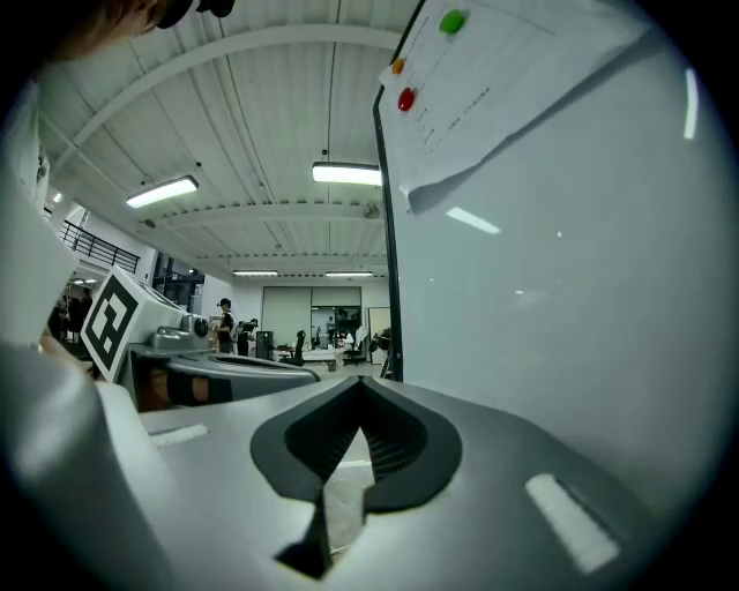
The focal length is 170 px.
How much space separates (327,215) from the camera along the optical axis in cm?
215.9

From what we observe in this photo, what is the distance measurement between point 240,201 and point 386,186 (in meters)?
2.636

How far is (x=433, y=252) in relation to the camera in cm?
12.3

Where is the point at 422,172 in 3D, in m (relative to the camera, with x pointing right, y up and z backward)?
(0.047, 0.103, -0.128)

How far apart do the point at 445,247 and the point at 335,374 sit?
4530mm

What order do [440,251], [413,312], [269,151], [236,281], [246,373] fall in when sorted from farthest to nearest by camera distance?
[236,281], [269,151], [413,312], [440,251], [246,373]

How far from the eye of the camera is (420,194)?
13.5 centimetres

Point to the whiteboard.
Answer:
(555, 289)

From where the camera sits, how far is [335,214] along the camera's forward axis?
2.181m

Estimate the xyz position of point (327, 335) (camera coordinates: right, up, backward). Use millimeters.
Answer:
(-987, -1070, -4214)

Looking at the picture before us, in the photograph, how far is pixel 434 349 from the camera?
120 millimetres

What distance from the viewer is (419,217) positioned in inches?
5.45

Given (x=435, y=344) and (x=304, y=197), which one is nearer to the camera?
(x=435, y=344)

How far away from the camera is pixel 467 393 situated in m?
0.086

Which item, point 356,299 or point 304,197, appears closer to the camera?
point 304,197

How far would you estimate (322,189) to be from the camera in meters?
1.911

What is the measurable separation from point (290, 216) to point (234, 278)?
3.332 meters

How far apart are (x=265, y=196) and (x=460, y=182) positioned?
2549 mm
